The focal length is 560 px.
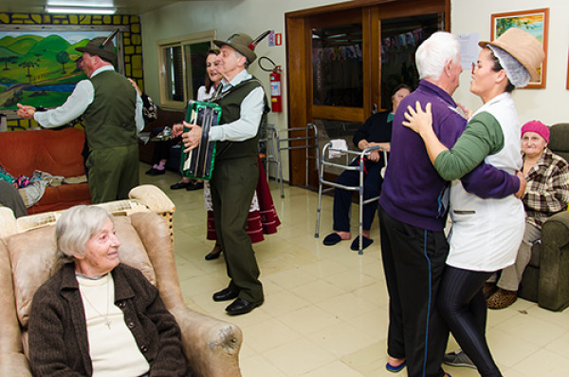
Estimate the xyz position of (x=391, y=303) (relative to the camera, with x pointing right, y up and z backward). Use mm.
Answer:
(497, -535, -2605)

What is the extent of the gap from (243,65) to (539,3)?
2263mm

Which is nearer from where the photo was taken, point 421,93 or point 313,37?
point 421,93

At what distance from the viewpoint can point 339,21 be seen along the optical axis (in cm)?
603

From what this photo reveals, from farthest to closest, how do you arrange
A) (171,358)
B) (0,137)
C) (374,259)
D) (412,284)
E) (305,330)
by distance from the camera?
(0,137) → (374,259) → (305,330) → (412,284) → (171,358)

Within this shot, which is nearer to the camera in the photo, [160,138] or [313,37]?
[160,138]

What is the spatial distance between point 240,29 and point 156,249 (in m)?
5.68

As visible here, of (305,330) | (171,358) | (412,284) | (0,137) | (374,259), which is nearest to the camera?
(171,358)

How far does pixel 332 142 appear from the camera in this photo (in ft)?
15.9

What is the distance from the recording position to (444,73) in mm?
2189

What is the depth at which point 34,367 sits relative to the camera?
68.2 inches

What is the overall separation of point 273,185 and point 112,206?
178 inches

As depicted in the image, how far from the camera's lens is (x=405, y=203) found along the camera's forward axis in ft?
7.40

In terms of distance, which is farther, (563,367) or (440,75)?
(563,367)

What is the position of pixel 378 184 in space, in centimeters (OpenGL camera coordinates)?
(77, 3, -457)

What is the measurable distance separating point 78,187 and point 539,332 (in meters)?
4.25

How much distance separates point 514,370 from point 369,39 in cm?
385

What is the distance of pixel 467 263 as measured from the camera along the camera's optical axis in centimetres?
217

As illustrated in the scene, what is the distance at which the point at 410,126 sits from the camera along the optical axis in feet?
7.16

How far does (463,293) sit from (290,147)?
4.37 m

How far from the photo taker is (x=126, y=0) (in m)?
8.05

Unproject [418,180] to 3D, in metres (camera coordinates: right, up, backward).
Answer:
(0.53, 0.03, -2.21)

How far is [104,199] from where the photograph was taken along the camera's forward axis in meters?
4.15
